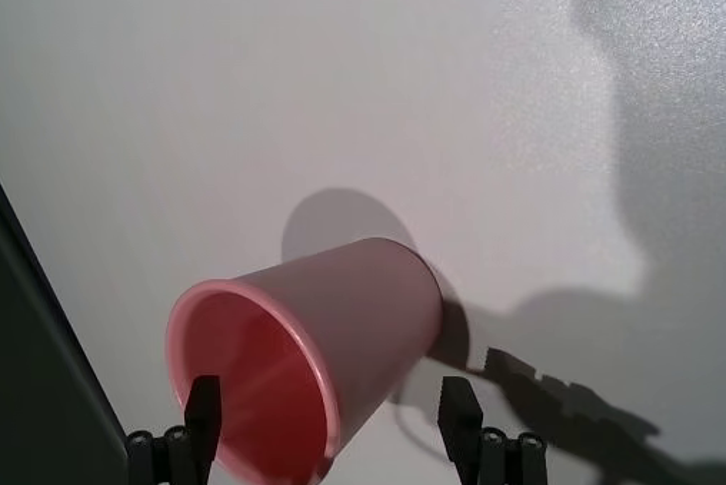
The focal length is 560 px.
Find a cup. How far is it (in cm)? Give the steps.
Position in the image: (342, 329)
Edge pixels: (222, 279), (377, 406)
Apparent span = √((377 - 222)² + (406 - 279)²) = 200 px
Real span ≈ 5.8 cm
Distance from the camera = focal length · real span / apparent span = 560 · 5.8 / 200 = 16.2 cm
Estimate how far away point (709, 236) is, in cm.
15.1
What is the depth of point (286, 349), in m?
0.21
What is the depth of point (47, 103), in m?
0.35
